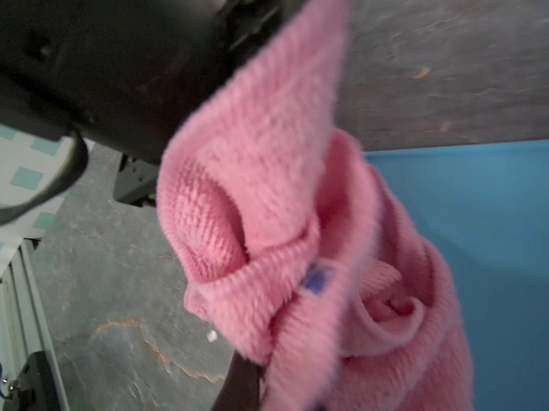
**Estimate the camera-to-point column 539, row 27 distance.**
About 13.2 centimeters

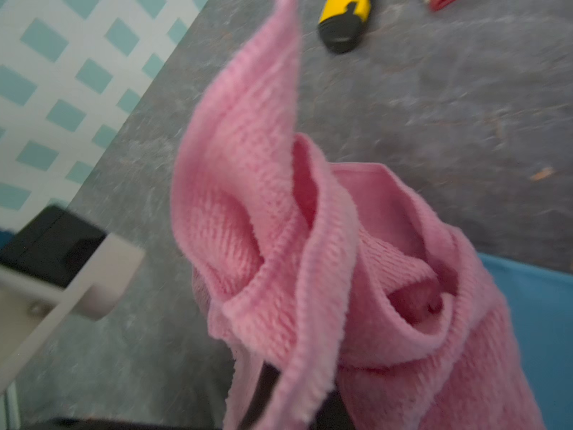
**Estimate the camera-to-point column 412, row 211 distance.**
About 10.8 centimeters

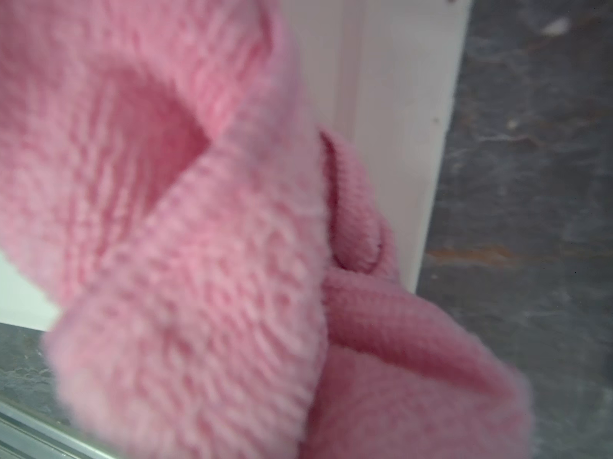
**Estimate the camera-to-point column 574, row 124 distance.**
About 7.6 centimeters

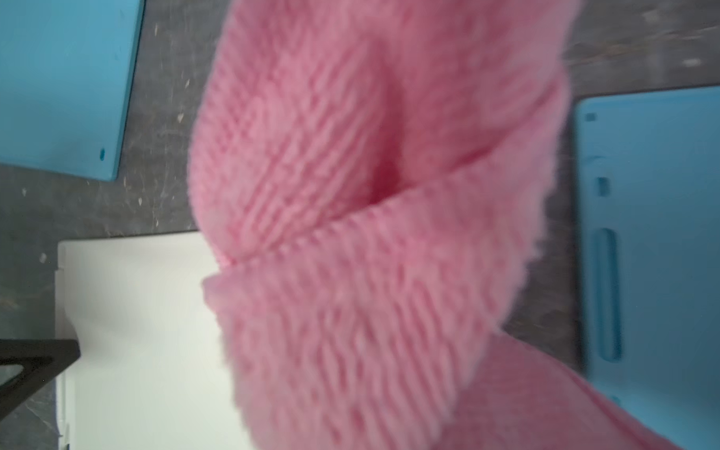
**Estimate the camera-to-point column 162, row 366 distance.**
About 18.3 centimeters

